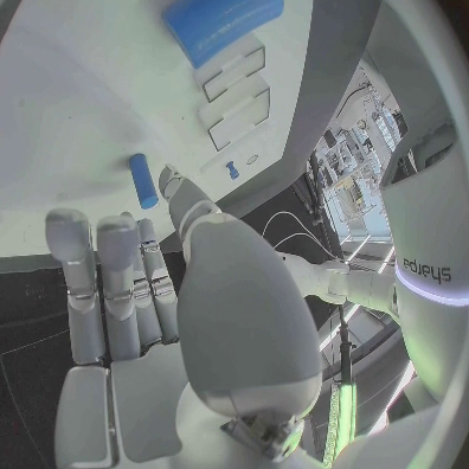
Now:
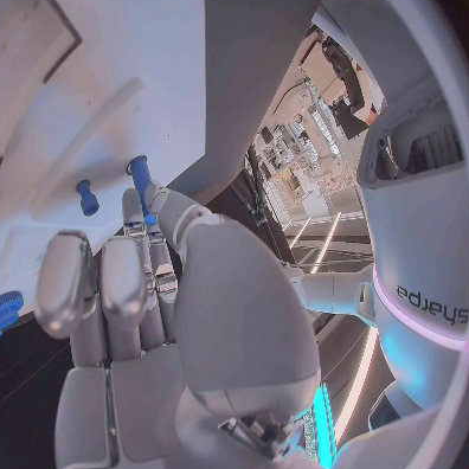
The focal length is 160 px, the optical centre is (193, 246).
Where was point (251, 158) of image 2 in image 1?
[313, 162]
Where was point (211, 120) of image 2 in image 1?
[287, 138]
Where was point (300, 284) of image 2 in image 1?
[344, 277]
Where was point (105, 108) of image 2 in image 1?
[248, 132]
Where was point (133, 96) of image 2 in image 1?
[258, 128]
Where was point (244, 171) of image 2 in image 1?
[305, 173]
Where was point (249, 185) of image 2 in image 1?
[309, 187]
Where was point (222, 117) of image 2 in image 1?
[293, 136]
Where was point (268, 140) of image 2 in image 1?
[331, 144]
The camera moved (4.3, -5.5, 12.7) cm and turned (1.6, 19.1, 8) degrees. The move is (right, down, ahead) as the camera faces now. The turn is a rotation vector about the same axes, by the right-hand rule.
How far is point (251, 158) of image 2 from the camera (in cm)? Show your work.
In image 1: (313, 162)
Lens distortion: too large to triangulate
Depth by eye ≈ 60.7 cm
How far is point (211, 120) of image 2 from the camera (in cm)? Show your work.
In image 1: (287, 138)
Lens distortion: too large to triangulate
Depth by eye ≈ 16.9 cm
